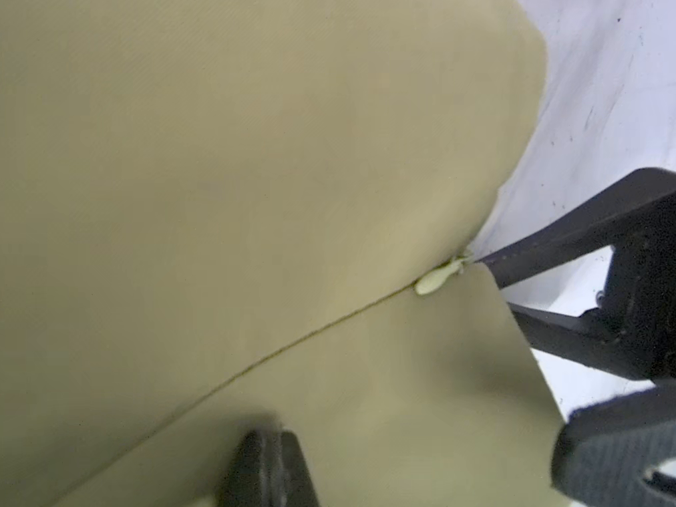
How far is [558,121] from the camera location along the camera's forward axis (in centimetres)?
20.8

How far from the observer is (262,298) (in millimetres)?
88

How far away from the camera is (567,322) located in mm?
173

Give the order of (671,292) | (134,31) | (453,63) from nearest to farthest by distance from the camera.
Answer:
(134,31), (453,63), (671,292)

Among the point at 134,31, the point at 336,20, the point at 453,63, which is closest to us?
the point at 134,31

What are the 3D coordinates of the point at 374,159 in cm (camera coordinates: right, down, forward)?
(0.7, -1.9, 9.7)

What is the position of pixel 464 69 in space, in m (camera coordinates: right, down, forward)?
(0.028, -0.040, 0.105)

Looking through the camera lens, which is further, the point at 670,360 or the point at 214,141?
the point at 670,360

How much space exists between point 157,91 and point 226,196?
21 mm

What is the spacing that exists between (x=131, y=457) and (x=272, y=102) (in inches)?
2.45

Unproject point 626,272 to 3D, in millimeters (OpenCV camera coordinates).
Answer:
(90, 4, 166)

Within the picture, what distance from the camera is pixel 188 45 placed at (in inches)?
2.55

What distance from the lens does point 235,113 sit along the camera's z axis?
73 mm

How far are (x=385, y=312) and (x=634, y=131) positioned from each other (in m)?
0.232

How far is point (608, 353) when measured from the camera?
0.567ft

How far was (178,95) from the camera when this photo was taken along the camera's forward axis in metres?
0.065

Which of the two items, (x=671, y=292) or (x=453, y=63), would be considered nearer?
(x=453, y=63)

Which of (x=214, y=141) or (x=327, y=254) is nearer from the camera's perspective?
(x=214, y=141)

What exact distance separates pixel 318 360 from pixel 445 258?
4.8cm

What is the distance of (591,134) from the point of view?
0.770 ft

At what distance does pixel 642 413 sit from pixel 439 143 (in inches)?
2.45

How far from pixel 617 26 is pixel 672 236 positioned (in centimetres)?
15.3

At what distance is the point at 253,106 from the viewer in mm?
75
